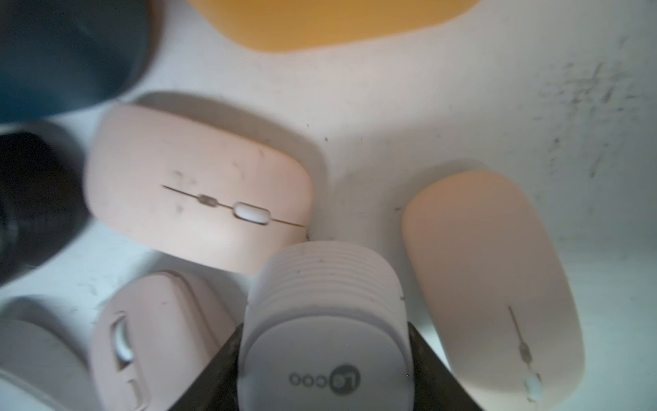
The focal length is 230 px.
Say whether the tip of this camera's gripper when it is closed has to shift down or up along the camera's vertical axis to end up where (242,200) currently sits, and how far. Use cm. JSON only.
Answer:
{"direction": "up", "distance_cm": 5.2}

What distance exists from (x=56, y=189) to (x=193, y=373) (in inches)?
3.96

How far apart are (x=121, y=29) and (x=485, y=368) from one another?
0.663 feet

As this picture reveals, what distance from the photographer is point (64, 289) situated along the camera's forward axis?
127 mm

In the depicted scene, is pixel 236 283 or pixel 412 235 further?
pixel 236 283

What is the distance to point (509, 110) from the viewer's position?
0.361 ft

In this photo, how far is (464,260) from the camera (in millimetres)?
97

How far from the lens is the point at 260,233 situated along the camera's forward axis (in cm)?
9.9

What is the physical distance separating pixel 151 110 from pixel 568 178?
0.642ft

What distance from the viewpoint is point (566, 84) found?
4.26 inches

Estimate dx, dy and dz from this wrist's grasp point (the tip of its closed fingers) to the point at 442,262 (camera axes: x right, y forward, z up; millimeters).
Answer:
(49, 3, 27)

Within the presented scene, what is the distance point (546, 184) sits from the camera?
112mm

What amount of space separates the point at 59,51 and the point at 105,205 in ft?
0.19

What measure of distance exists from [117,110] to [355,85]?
10.9 centimetres

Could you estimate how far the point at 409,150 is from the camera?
11.3cm

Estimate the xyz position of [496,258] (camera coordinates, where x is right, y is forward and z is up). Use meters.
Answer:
(0.070, 0.095, -0.021)

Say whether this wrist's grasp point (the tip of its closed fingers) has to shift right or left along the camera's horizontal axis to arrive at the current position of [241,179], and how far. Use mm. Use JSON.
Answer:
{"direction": "left", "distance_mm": 36}

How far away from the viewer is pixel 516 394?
0.319ft

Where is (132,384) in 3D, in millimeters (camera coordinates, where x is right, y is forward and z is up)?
(-80, 94, -69)

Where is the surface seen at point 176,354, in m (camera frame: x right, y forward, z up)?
(-0.062, 0.095, -0.058)

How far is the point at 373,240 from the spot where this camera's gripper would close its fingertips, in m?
0.05

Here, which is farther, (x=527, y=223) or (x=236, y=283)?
(x=236, y=283)

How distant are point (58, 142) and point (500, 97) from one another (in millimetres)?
223

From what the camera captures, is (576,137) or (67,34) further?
(576,137)

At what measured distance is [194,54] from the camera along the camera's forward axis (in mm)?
113
